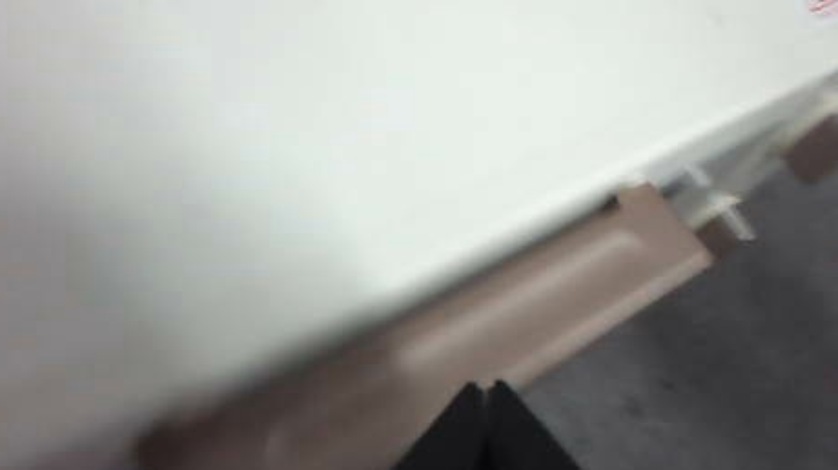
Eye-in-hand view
the beige door handle at 438,359 lateral side vs the fingertips: left
forward distance from the gripper tips along the approach axis to the beige door handle at 438,359: 43 mm
